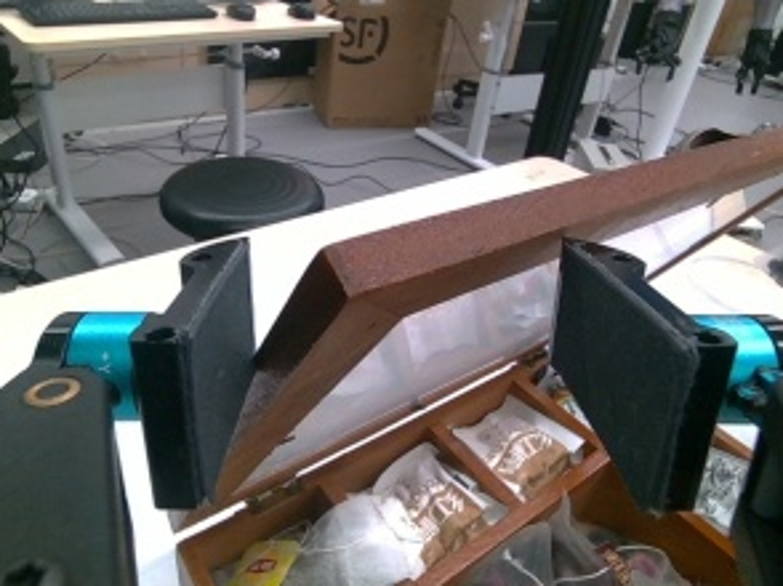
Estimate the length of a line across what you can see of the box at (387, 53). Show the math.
Physical span ≈ 55.3 cm
Opposite edges: (320, 42), (438, 62)
Span in pixels = √((438 - 320)² + (62 - 42)²) = 120 px
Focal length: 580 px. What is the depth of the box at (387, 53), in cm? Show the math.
Distance from the camera = focal length × physical span / span in pixels = 580 × 55.3 / 120 = 267.3 cm
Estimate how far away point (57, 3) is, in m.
1.356
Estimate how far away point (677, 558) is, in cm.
25.5
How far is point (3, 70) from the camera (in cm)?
237.2
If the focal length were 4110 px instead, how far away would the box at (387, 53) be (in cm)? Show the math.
Distance from the camera = focal length × physical span / span in pixels = 4110 × 55.3 / 120 = 1894.0 cm
